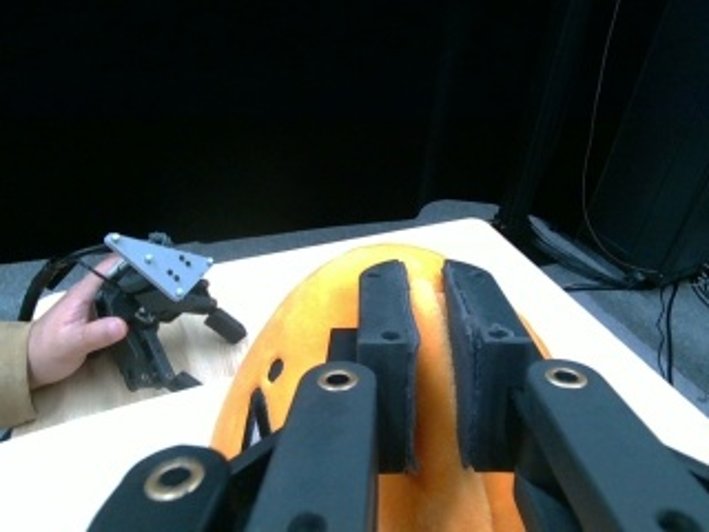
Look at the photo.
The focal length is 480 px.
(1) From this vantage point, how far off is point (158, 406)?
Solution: The camera is 10.8 inches from point (158, 406).
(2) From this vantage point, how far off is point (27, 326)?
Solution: The camera is 16.7 inches from point (27, 326).
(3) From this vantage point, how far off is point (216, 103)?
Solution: The camera is 48.2 inches from point (216, 103).
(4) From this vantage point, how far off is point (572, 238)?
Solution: The camera is 68.7 inches from point (572, 238).
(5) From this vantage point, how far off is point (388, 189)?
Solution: The camera is 63.4 inches from point (388, 189).
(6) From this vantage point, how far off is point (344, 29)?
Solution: The camera is 49.5 inches from point (344, 29).
